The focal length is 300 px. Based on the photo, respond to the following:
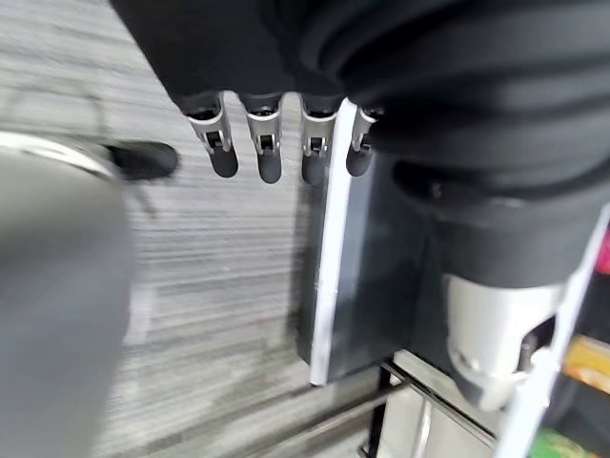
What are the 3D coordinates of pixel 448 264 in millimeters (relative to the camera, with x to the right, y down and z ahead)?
(35, 5, 76)

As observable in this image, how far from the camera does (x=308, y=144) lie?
0.146 m

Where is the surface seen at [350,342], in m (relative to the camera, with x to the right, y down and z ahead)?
(0.096, 0.232, 0.726)

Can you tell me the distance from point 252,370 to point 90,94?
2.199ft

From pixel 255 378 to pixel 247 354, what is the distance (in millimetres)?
84

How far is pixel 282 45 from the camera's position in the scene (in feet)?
0.219

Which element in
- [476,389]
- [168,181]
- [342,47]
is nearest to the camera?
[342,47]

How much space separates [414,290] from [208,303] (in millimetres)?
532

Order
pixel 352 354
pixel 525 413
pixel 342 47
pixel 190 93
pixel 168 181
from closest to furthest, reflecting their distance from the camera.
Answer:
pixel 342 47 → pixel 190 93 → pixel 525 413 → pixel 168 181 → pixel 352 354

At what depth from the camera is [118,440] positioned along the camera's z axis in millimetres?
633

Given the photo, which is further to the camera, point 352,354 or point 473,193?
point 352,354

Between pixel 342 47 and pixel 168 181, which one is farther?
pixel 168 181

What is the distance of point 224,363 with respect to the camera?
726 millimetres

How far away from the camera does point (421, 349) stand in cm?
79.5

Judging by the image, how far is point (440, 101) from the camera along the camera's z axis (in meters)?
0.053

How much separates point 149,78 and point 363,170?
519 millimetres

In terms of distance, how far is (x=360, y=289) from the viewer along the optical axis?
27.35 inches

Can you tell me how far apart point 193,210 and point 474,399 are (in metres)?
0.569

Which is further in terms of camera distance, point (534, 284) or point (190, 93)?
point (190, 93)

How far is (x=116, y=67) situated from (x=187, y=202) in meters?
0.237

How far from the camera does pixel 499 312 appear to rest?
7.3 cm

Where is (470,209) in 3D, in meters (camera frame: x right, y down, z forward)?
(0.032, -0.008, 0.061)

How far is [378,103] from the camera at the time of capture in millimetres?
64
